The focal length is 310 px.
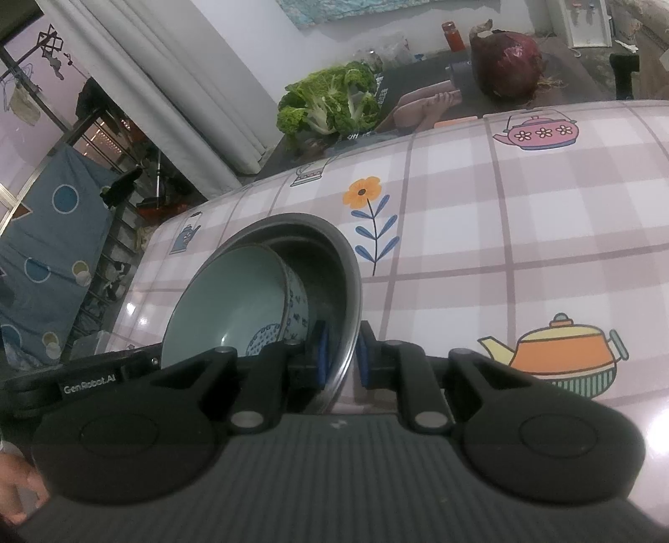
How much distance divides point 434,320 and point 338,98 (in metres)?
0.34

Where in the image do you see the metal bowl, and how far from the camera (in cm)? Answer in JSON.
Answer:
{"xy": [343, 267], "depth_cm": 14.9}

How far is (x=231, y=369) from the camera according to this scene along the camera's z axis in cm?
8.4

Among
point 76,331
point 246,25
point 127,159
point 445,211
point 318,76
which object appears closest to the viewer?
point 445,211

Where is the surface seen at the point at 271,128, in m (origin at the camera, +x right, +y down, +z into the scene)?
(-0.362, -0.683, 1.592)

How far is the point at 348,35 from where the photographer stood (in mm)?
1531

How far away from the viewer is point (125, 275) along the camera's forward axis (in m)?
1.83

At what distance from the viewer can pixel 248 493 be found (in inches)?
1.40

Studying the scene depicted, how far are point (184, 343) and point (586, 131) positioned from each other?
332mm

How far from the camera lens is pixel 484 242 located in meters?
0.18

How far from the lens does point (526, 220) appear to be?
167 millimetres

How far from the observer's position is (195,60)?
1.25m

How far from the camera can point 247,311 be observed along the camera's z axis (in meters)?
0.20

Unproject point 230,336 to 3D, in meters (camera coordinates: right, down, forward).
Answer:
(-0.072, 0.056, 0.194)

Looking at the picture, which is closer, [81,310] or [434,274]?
[434,274]

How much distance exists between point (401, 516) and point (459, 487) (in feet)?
0.04

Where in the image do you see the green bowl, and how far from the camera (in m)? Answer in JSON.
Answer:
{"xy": [234, 300], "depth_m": 0.197}

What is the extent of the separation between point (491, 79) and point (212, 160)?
1.44 metres

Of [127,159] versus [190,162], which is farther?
[127,159]
